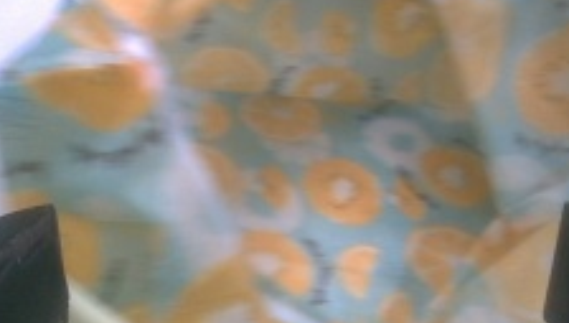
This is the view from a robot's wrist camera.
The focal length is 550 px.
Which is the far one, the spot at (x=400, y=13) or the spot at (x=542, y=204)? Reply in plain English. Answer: It's the spot at (x=400, y=13).
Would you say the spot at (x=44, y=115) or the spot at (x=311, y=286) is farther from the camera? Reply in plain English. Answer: The spot at (x=311, y=286) is farther.
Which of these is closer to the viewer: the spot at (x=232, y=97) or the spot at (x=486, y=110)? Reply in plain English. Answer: It's the spot at (x=486, y=110).
